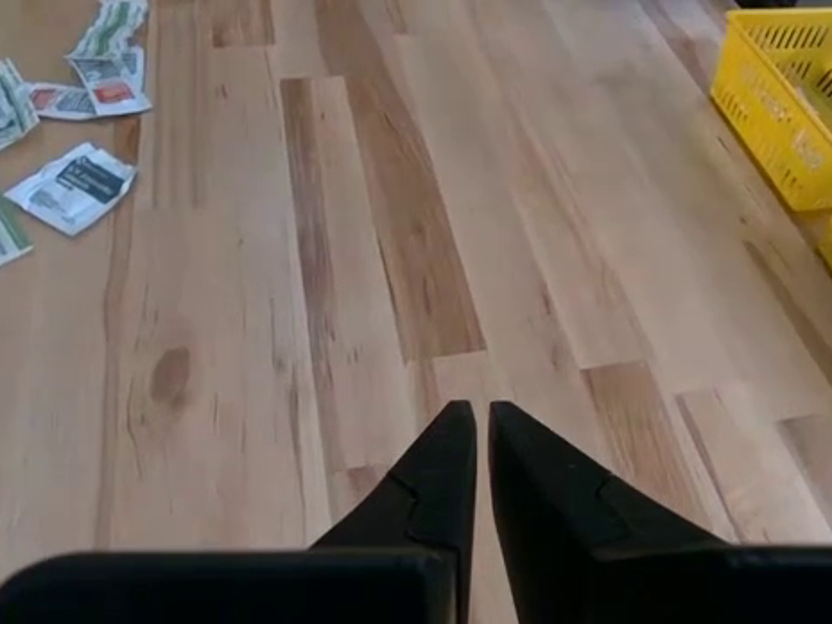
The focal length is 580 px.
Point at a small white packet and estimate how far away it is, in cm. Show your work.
Pixel: (81, 185)
Endpoints: (38, 216), (119, 160)
Apparent size = √((119 − 38)² + (216 − 160)²) = 98 px
True size ≈ 5.4 cm
Depth = focal length × true size ÷ apparent size = 580 × 5.4 ÷ 98 = 32.0 cm
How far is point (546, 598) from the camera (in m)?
0.070
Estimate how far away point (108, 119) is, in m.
0.357
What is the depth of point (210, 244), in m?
0.315
